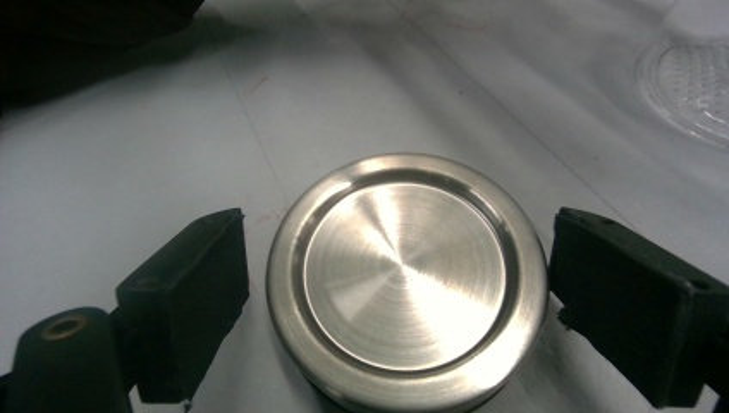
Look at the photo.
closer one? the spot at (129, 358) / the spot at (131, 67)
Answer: the spot at (129, 358)
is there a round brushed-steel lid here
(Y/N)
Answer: Y
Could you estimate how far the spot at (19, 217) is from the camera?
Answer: approximately 0.142 m
